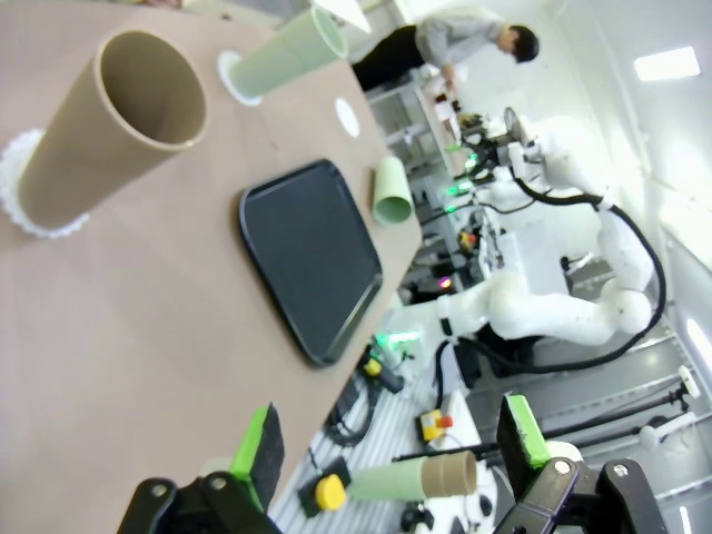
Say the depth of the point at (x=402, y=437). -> 1025mm.
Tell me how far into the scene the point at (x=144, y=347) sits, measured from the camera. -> 318mm.
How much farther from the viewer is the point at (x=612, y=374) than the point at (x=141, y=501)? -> 3199mm.
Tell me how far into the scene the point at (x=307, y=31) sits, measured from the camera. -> 464mm.
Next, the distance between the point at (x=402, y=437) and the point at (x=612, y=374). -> 3298mm.
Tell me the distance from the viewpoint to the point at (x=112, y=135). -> 176mm.
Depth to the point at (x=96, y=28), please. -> 325mm.
